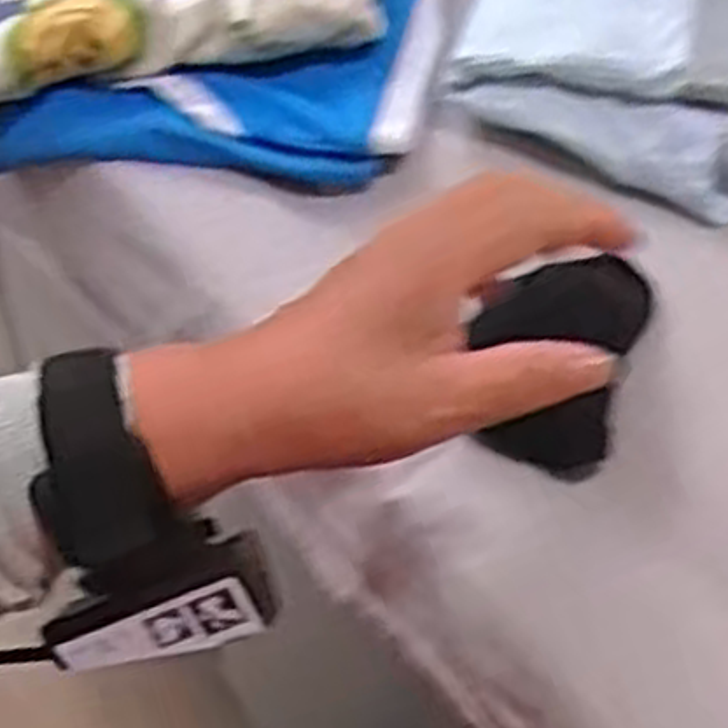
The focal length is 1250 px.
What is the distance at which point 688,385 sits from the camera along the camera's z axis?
0.507 meters

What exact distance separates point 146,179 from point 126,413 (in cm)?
23.9

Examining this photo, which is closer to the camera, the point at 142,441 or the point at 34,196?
the point at 142,441

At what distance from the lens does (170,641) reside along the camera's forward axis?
15.53 inches

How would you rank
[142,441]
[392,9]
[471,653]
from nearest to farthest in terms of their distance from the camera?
[142,441] → [471,653] → [392,9]

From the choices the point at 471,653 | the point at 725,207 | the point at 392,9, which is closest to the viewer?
the point at 471,653

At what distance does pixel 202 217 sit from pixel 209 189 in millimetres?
17

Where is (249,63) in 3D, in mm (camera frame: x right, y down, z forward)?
(-55, -144, 606)

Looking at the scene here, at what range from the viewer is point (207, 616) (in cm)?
39.1

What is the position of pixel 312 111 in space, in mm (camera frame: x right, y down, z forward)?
(-24, -117, 585)

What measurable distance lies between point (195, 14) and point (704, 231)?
10.05 inches

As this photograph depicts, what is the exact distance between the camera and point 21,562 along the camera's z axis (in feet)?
1.184

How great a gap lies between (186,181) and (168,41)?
69 mm

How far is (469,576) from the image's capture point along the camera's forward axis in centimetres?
46.3

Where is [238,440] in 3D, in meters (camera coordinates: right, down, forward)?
(-0.037, 0.022, 0.369)

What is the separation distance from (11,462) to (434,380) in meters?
0.123

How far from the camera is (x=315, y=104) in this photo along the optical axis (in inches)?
23.26

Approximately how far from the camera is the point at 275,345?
0.378 metres

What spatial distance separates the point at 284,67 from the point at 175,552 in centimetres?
30.1

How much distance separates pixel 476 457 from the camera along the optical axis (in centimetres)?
48.8

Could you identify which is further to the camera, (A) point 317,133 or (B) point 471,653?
(A) point 317,133

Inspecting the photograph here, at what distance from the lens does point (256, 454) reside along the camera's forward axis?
1.226 ft

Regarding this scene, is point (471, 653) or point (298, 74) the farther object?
point (298, 74)
